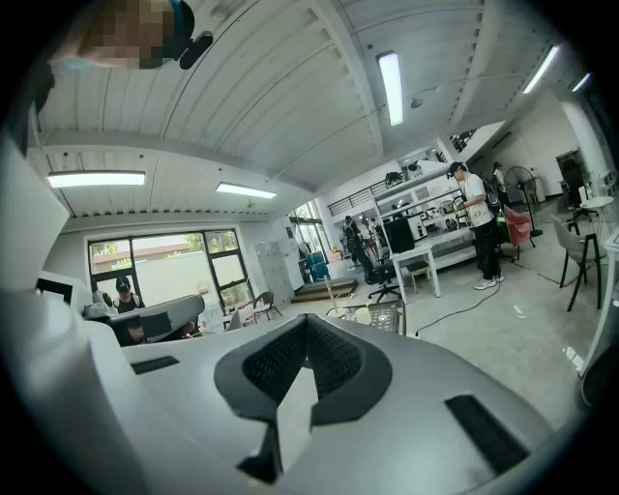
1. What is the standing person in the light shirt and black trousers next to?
That person is next to a white table with things on it.
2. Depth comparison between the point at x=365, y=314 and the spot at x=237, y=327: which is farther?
the spot at x=237, y=327
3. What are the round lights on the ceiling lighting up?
The lights are long strips, not round.
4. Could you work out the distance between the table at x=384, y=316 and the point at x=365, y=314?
approx. 0.15 m
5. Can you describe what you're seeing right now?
A fisheye view of a bright workshop-like room with a white ceiling, large windows, tables, chairs and shelves, and several people in the background.
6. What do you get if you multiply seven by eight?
Fifty-six
